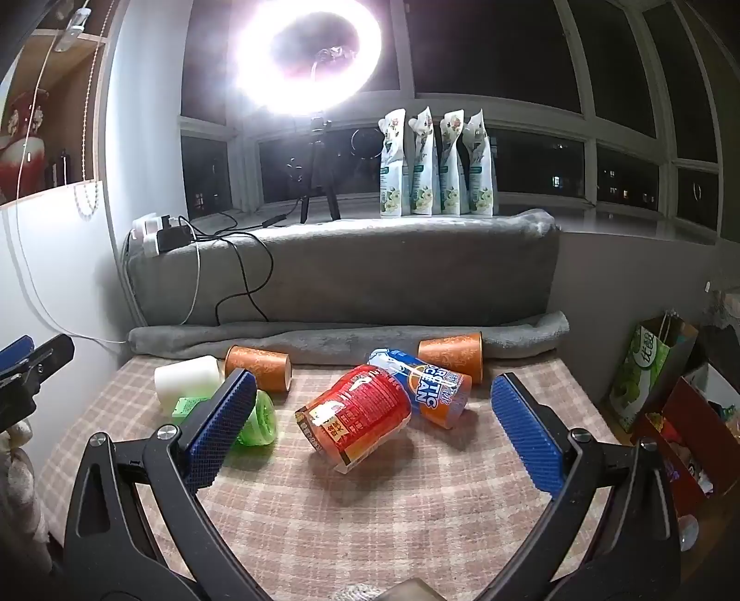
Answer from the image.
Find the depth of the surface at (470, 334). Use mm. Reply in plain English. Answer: The range from the camera to the surface at (470, 334) is 345 millimetres.
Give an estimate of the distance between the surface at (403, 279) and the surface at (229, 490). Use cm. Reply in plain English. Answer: As the crow flies, the surface at (403, 279) to the surface at (229, 490) is 35.1 centimetres.
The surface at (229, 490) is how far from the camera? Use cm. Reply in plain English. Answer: Seen from the camera, the surface at (229, 490) lies at a depth of 20.9 centimetres.
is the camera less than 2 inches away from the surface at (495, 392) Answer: no
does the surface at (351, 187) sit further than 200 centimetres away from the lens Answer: no
